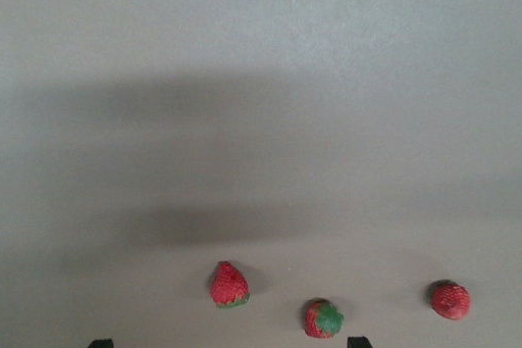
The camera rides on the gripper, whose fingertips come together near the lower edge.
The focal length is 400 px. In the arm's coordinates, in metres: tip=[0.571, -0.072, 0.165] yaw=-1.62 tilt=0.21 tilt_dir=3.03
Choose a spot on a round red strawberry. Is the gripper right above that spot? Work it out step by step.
Round red strawberry: at (452, 299)
Where the gripper would land: (245, 205)
Gap right in the image ≈ 0.170 m
Gap up in the image ≈ -0.077 m
Image right, in the arm's axes = (cos(yaw), sin(yaw)) = (cos(-1.62), sin(-1.62)) = (-0.049, -0.999)
Image up, in the arm's axes = (-sin(yaw), cos(yaw)) = (0.999, -0.049)
Move = gap right × image right + gap up × image up = 0.170 × (-0.049, -0.999) + (-0.077) × (0.999, -0.049) = (-0.085, -0.166) m
New position = tip + move = (0.571, -0.072) + (-0.085, -0.166) = (0.486, -0.238) m
Length of the move = √((-0.085)² + (-0.166)²) = 0.186 m
Lined up (within 0.02 m)? 0.186 ≥ 0.02, so no
